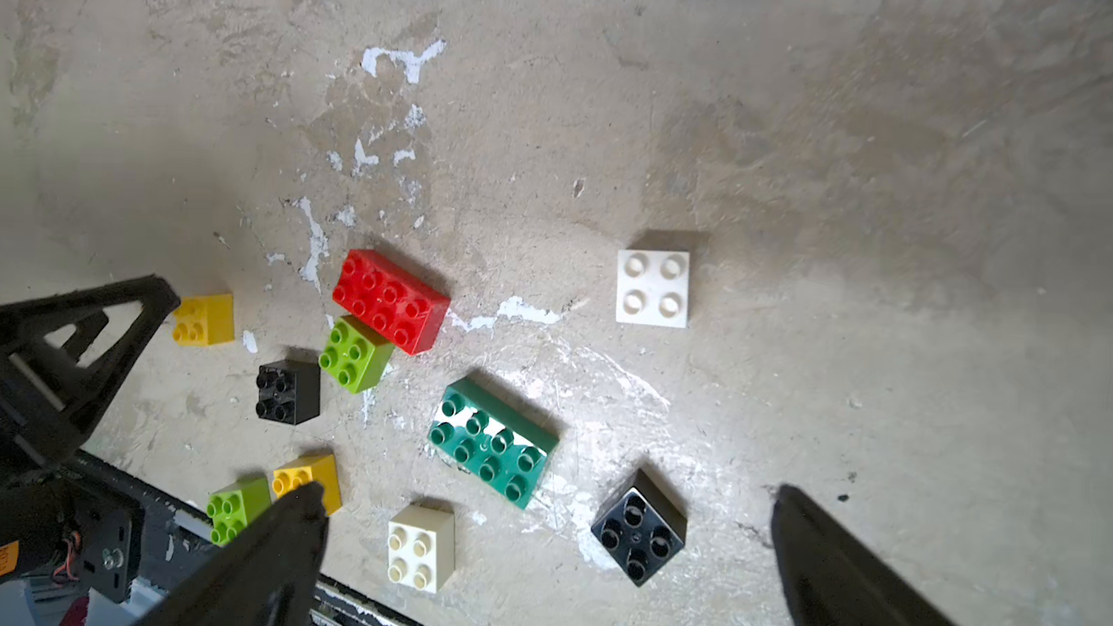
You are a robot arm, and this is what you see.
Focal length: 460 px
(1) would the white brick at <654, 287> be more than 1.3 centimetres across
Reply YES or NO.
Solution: YES.
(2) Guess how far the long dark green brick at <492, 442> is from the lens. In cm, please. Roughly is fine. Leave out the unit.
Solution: 23
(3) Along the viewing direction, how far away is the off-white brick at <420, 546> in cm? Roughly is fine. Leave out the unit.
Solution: 25
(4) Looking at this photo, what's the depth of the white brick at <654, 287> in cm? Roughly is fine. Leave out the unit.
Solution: 21
